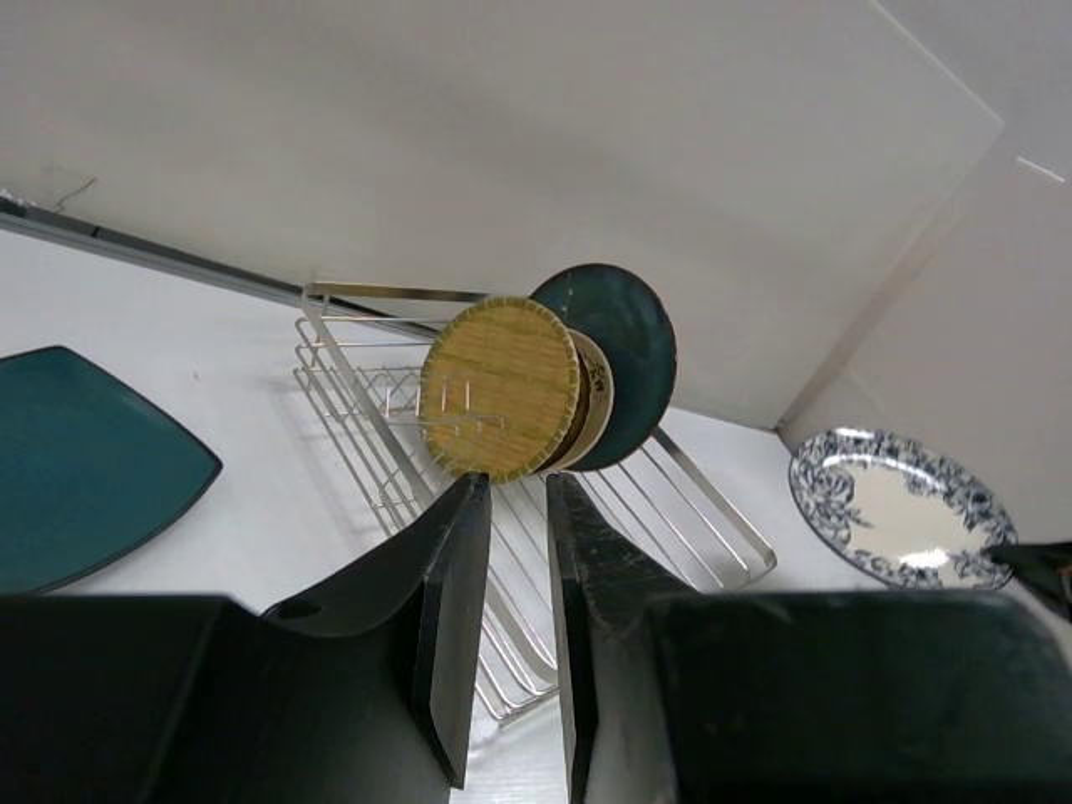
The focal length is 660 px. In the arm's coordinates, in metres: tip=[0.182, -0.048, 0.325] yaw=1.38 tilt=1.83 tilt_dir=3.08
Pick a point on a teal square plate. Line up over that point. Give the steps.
Teal square plate: at (76, 461)
Spot straight below the gripper: below the image
Error right in the image ≈ -0.194 m
Error up in the image ≈ 0.229 m
Image right, in the arm's axes = (cos(yaw), sin(yaw)) = (cos(1.38), sin(1.38)) = (0.190, 0.982)
Image up, in the arm's axes = (-sin(yaw), cos(yaw)) = (-0.982, 0.190)
Move = error right * image right + error up * image up = -0.194 * (0.190, 0.982) + 0.229 * (-0.982, 0.190) = (-0.262, -0.147) m
Target = tip + move = (0.182, -0.048) + (-0.262, -0.147) = (-0.080, -0.195) m
Distance to move = sqrt((-0.262)^2 + (-0.147)^2) = 0.300 m
Lined up before the move (within 0.02 m)? 0.300 >= 0.02, so no
